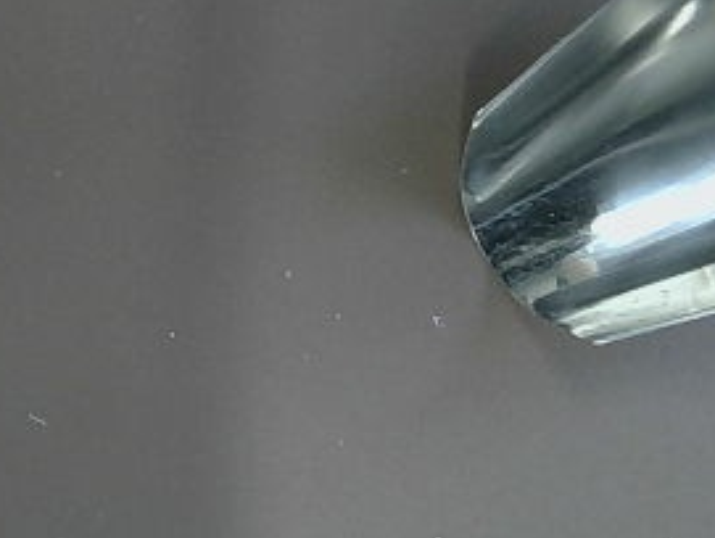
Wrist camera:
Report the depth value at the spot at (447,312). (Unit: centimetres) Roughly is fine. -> approx. 35cm
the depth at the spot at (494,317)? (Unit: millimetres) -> approx. 347mm
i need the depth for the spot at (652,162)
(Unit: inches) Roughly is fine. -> approx. 13in
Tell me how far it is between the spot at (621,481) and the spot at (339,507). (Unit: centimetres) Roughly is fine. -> approx. 8cm
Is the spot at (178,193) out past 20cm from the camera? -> yep
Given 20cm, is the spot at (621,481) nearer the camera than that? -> nope
